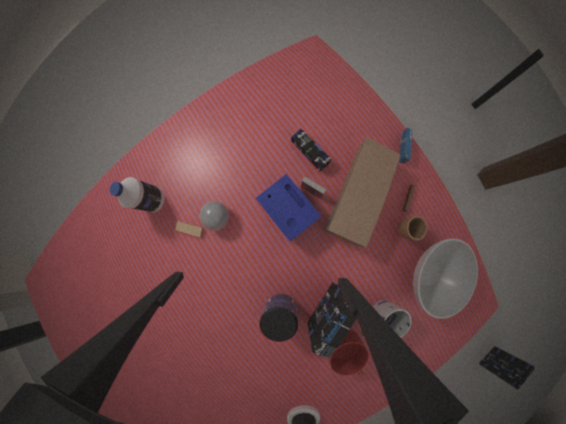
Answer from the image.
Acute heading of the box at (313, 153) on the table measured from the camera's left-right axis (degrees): 49°
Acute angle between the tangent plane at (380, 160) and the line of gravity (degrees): 90°
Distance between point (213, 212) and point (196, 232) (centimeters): 9.2 centimeters
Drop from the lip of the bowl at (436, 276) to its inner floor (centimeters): 9.4 centimeters
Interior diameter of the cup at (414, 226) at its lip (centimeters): 4.7 centimeters
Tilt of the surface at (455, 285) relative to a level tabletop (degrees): 56°
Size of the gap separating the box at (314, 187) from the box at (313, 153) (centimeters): 4.4 centimeters
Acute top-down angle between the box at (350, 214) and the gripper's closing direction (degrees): 66°
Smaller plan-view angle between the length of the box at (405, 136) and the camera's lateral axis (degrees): 77°
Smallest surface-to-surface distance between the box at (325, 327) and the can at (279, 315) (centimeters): 3.3 centimeters
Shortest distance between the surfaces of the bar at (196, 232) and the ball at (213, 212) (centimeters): 1.9 centimeters
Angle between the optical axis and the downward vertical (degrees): 6°
